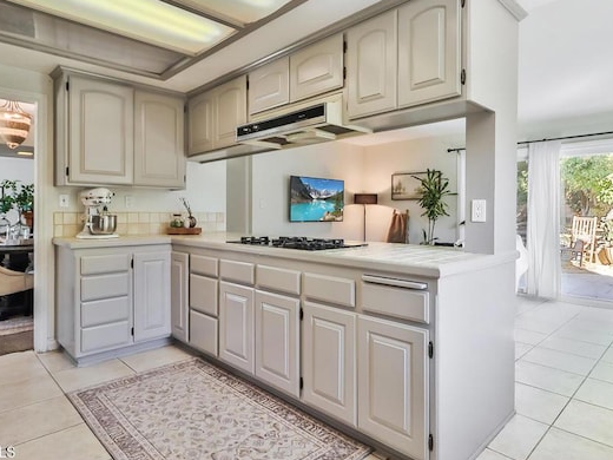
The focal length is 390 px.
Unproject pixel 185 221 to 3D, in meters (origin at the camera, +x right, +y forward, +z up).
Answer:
(-1.14, 3.73, 0.09)

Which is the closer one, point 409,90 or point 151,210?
point 409,90

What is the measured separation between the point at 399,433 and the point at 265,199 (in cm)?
435

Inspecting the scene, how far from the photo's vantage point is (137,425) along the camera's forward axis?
6.70 feet

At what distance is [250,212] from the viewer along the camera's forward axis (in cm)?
556

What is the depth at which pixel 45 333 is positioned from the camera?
10.4 ft

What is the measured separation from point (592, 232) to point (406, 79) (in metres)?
4.55

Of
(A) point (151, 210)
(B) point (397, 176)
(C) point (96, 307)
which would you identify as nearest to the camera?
(C) point (96, 307)

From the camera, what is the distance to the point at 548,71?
3.47 m

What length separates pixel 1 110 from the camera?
162 inches

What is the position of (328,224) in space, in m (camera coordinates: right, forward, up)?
(0.37, 6.77, 0.10)

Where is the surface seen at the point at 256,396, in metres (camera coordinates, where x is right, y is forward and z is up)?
(-0.30, 2.36, -0.99)

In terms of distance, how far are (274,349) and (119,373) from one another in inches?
48.0

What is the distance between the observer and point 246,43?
2.51 meters

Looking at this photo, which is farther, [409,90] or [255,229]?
[255,229]

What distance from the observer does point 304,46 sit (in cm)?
246

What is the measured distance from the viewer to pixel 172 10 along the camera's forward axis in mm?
2176

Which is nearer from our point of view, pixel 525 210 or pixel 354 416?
pixel 354 416

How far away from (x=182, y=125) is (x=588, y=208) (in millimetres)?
5034

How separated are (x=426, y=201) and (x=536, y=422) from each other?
444 centimetres

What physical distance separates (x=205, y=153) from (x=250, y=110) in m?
0.74

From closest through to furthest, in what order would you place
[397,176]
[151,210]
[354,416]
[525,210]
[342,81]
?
[354,416] → [342,81] → [151,210] → [525,210] → [397,176]

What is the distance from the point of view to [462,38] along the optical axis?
5.71 feet
